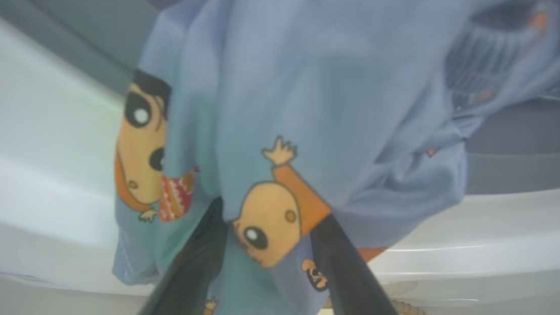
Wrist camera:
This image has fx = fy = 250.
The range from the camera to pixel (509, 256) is 146 millimeters.
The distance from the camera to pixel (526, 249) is 142 millimeters.
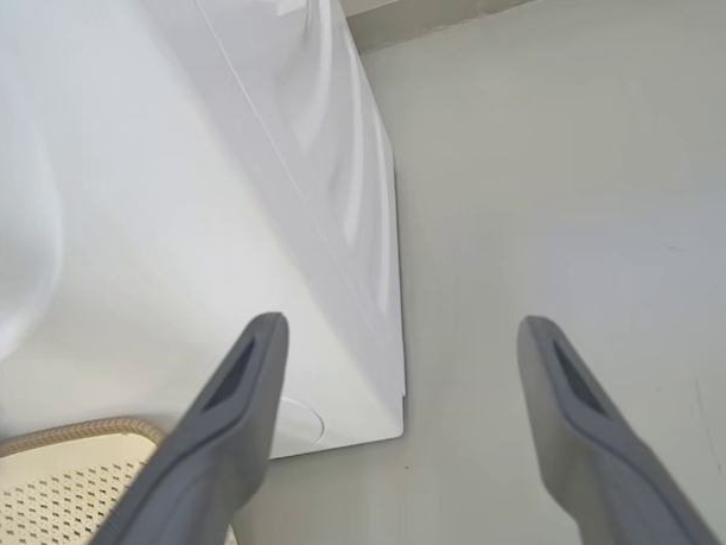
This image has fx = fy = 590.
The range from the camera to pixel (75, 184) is 277 millimeters.
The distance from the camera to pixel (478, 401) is 473 millimeters.
